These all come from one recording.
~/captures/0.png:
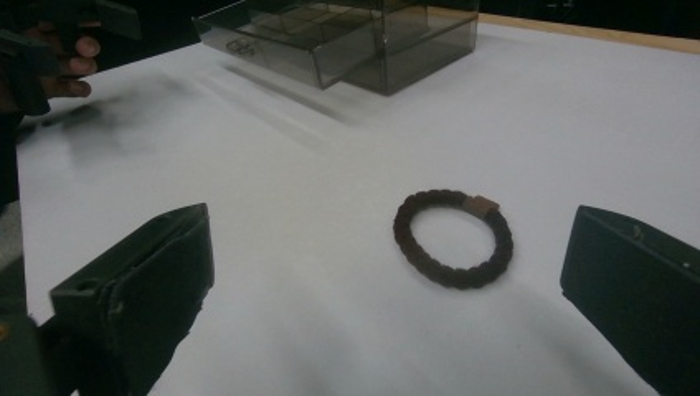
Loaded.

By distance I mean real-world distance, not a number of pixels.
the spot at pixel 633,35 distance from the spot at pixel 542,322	0.424m.
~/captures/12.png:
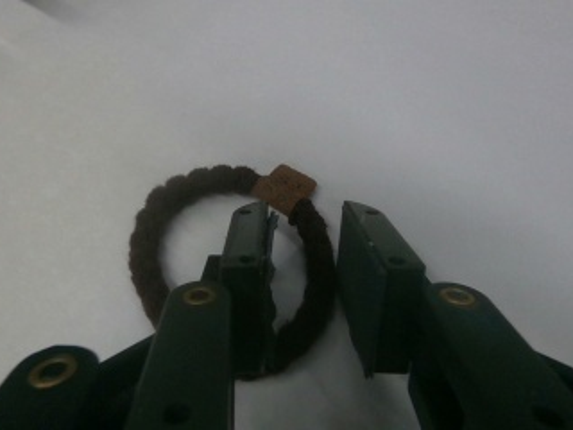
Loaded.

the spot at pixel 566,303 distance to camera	0.109m.
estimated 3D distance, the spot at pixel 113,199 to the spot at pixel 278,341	0.072m.
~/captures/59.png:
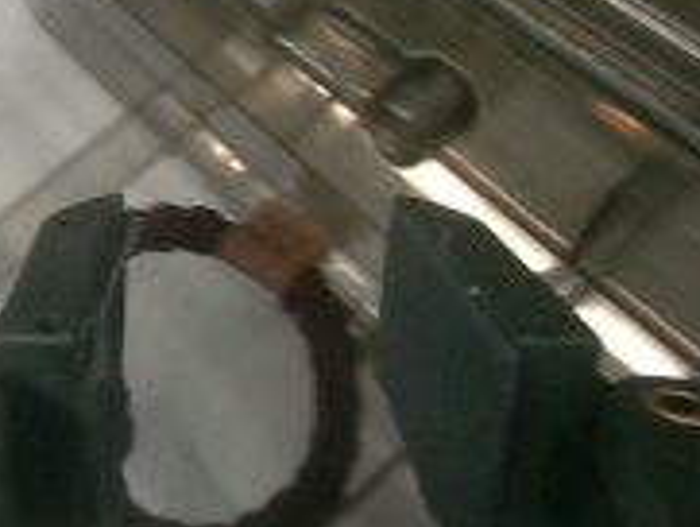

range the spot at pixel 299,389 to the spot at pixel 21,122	0.099m.
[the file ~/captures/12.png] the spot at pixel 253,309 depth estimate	0.075m.
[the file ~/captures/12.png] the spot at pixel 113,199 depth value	0.127m.
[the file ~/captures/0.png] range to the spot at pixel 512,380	0.134m.
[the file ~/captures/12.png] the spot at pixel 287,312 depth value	0.110m.
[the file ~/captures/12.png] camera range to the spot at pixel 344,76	0.150m.
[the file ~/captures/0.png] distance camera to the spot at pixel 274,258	0.194m.
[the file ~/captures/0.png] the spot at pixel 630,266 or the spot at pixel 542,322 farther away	The spot at pixel 542,322.
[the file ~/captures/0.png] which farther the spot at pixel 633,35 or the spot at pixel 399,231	The spot at pixel 633,35.
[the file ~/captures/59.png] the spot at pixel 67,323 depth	0.075m.
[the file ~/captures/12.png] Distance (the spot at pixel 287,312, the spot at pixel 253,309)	0.037m.
